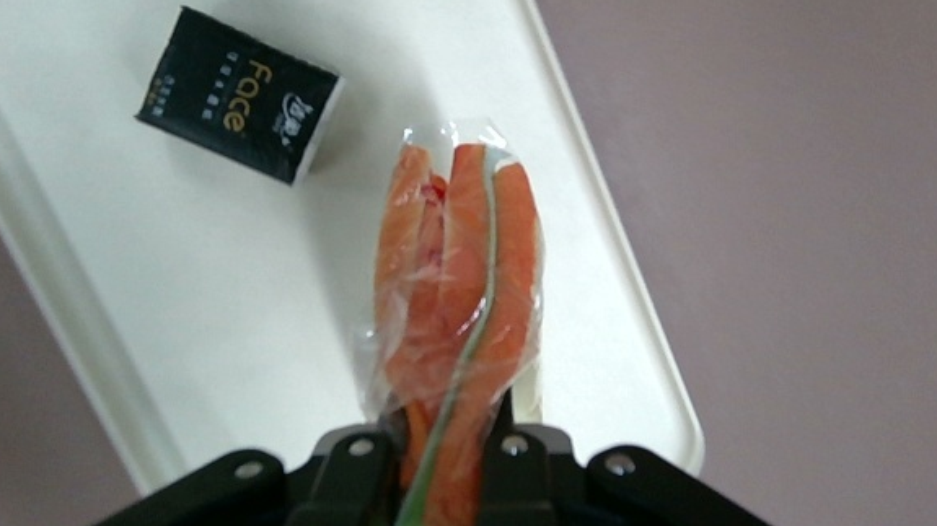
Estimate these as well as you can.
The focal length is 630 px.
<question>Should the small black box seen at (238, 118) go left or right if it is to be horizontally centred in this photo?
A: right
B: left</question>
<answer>A: right</answer>
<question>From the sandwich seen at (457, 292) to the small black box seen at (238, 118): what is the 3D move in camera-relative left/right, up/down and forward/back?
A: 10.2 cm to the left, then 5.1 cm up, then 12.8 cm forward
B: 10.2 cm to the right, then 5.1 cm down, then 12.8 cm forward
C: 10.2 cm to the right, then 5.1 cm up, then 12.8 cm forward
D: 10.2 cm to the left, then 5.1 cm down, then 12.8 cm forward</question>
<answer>A: 10.2 cm to the left, then 5.1 cm up, then 12.8 cm forward</answer>
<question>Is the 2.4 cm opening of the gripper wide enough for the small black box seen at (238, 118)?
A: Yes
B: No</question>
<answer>B: No</answer>
